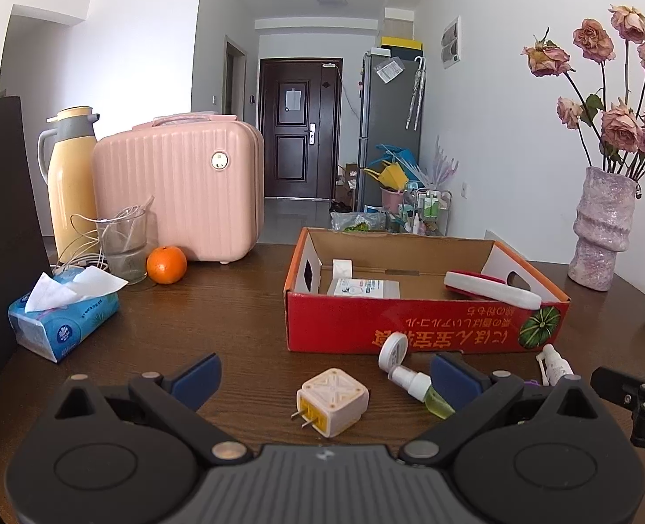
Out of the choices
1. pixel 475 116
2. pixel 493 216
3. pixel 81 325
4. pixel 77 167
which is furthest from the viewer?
pixel 475 116

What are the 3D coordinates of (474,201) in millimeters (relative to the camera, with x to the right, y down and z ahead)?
(840, -344, 1673)

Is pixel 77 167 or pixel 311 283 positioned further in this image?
pixel 77 167

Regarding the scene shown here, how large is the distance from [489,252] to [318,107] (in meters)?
4.46

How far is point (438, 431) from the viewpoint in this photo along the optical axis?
0.211 feet

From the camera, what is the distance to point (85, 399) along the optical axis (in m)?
0.07

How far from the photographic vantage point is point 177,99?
234.6cm

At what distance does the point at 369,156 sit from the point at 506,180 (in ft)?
5.83

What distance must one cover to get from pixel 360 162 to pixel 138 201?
9.000 feet

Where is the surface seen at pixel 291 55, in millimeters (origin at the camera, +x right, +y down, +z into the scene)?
(-455, -2971, 4053)

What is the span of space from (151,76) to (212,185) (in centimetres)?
267.4

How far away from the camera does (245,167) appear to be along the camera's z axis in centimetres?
48.2

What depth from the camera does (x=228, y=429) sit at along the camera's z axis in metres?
0.23

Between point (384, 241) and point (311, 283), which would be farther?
point (384, 241)

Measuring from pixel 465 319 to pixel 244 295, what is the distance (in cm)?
29.1

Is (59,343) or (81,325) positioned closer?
(59,343)

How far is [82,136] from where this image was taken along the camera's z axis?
48.4 centimetres

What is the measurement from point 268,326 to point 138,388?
305 millimetres

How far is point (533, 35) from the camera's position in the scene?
0.90 m

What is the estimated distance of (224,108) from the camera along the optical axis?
10.868ft

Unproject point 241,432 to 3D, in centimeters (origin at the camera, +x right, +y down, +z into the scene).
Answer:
(-6.5, 13.6, 23.3)

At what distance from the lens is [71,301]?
0.932 feet

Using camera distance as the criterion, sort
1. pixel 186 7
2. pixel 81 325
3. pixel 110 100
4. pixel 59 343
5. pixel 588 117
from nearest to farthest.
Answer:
pixel 59 343 < pixel 81 325 < pixel 588 117 < pixel 186 7 < pixel 110 100
